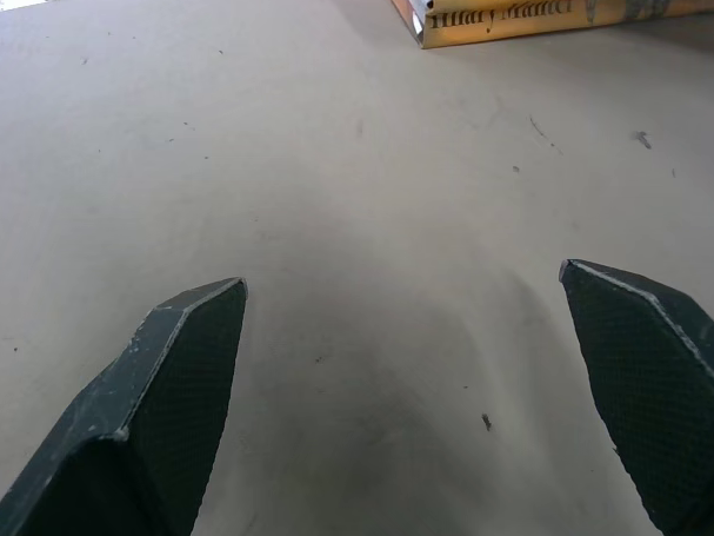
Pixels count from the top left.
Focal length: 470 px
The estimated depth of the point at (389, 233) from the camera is 4.7 in.
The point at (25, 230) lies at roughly 4.5 in from the camera.
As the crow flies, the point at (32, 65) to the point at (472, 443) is 6.8 in.
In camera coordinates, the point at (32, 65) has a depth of 5.8 in.
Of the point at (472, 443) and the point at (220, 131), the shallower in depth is the point at (472, 443).
